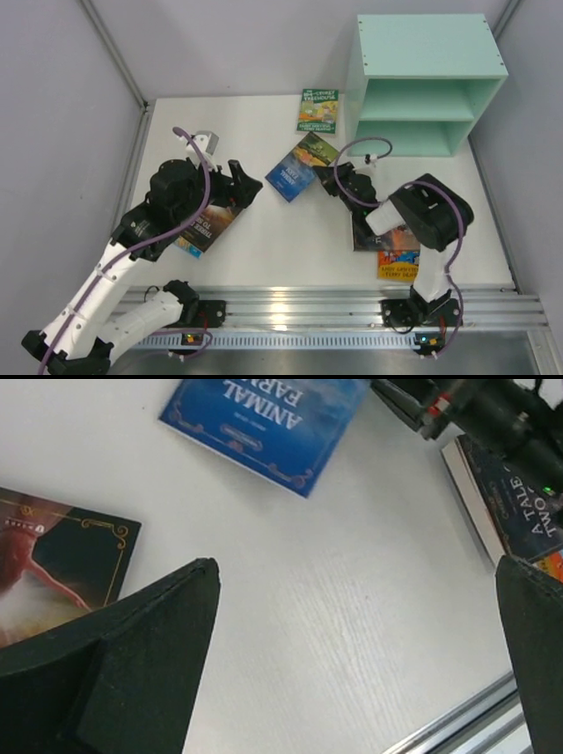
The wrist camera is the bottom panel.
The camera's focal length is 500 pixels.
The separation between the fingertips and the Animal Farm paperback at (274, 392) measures 28.8 cm.
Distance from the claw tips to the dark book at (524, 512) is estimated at 39.4 cm.
